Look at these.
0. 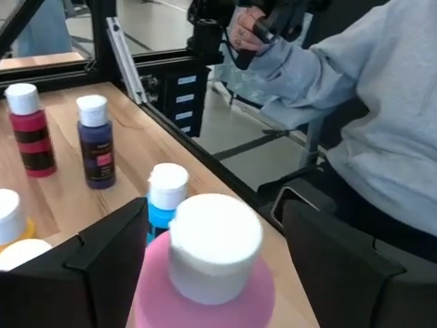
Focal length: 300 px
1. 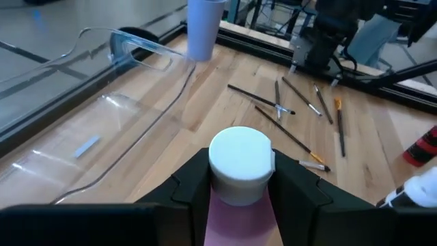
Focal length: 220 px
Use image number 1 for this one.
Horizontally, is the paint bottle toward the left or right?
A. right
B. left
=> A
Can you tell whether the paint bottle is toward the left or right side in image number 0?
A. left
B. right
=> A
